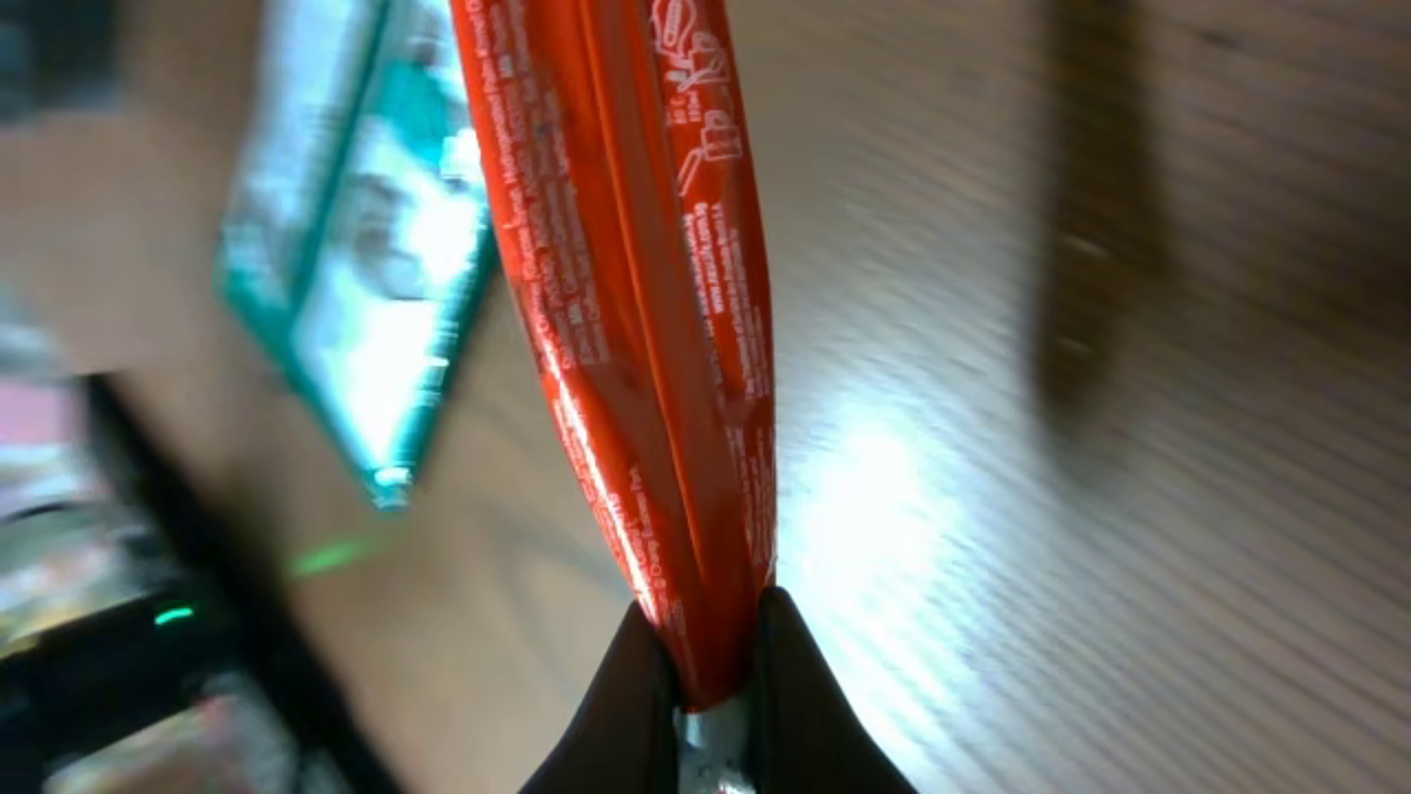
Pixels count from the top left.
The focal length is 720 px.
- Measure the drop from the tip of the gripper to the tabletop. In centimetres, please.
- 7.6cm
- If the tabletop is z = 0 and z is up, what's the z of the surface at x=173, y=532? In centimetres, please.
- 1.9cm
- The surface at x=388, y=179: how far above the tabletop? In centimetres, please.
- 1.6cm
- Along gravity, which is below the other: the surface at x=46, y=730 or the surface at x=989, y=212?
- the surface at x=989, y=212
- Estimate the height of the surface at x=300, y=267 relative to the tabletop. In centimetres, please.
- 1.5cm
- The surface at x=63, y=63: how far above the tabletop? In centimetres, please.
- 2.5cm
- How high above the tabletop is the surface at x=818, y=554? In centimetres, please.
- 0.0cm
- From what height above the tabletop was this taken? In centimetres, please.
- 14.5cm
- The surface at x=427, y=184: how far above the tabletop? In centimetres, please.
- 1.5cm
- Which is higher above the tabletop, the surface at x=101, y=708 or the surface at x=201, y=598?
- the surface at x=101, y=708
